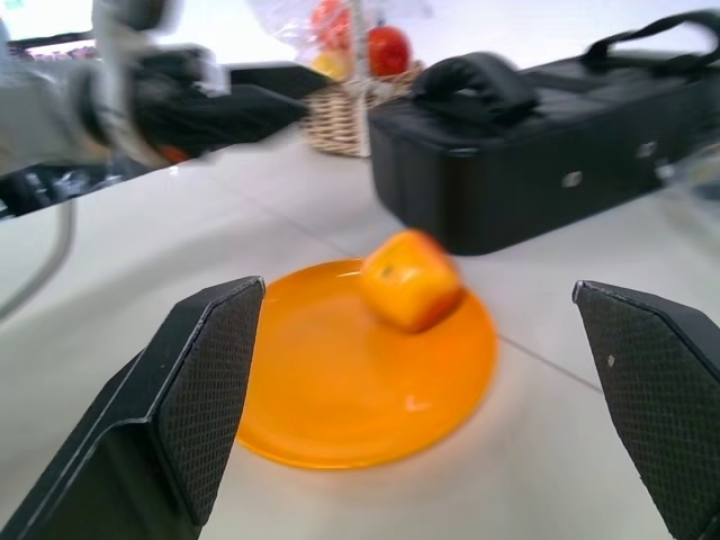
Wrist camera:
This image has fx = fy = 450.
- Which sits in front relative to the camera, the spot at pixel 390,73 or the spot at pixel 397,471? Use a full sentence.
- Looking at the spot at pixel 390,73 and the spot at pixel 397,471, what sits nearer the lens is the spot at pixel 397,471.
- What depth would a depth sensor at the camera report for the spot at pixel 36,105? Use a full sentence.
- The range from the camera to the spot at pixel 36,105 is 26.3 cm.
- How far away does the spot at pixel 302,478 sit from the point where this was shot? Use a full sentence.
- Measured from the camera, the spot at pixel 302,478 is 23.7 cm away.
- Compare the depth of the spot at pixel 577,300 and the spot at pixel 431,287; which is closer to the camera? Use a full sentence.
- Between the spot at pixel 577,300 and the spot at pixel 431,287, the one that comes first in depth is the spot at pixel 577,300.
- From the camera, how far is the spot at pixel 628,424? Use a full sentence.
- From the viewpoint of this photo, the spot at pixel 628,424 is 8.2 cm away.
